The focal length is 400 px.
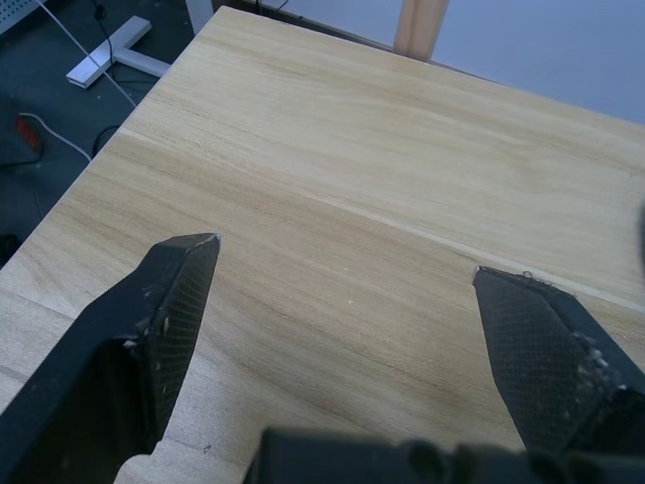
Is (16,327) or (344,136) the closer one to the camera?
(16,327)

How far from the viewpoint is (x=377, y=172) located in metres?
0.187

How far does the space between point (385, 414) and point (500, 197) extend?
10.9cm

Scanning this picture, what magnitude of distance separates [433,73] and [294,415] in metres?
0.191

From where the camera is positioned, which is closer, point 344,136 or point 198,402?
point 198,402

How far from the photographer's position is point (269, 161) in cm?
19.1

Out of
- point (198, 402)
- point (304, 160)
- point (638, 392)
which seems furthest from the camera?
point (304, 160)

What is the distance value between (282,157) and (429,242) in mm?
81

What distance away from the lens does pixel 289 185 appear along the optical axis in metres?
0.184

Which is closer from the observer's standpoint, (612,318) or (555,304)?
(555,304)

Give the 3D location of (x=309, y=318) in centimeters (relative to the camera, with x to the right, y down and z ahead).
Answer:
(-0.5, 2.9, 15.1)

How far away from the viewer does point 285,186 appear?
0.184 m

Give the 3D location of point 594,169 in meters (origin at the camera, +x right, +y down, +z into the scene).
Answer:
(0.129, -0.034, 0.184)

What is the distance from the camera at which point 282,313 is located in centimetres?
15.3

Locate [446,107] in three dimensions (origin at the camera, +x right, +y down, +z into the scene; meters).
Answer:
(0.066, -0.071, 0.208)

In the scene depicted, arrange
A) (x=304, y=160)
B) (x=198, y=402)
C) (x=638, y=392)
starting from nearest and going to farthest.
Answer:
(x=638, y=392), (x=198, y=402), (x=304, y=160)

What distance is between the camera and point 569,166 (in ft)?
0.607

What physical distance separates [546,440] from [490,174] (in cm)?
13.8

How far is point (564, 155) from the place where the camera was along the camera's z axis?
189 mm

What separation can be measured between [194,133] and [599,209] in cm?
19.6

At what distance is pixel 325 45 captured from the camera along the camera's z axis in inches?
9.27

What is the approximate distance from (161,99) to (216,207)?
0.084 m

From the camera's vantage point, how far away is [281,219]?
174 millimetres
